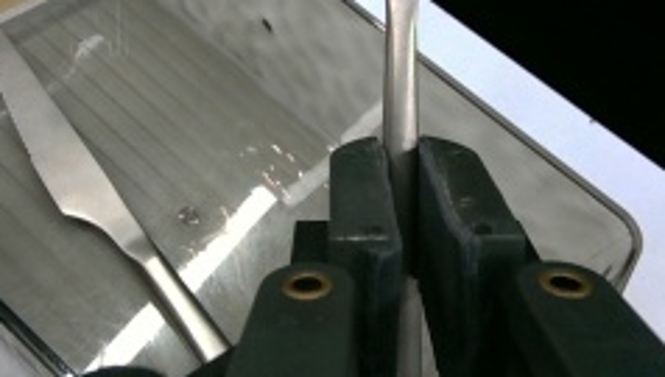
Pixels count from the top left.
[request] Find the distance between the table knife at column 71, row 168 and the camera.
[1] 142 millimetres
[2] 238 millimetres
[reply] 2
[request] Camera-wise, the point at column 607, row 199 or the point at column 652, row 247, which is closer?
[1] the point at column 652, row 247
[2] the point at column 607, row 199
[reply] 2
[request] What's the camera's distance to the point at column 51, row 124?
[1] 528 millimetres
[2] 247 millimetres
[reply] 2
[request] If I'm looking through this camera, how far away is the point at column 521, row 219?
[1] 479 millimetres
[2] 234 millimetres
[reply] 2
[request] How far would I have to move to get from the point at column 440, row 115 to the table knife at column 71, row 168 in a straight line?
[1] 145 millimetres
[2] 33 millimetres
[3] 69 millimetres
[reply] 1
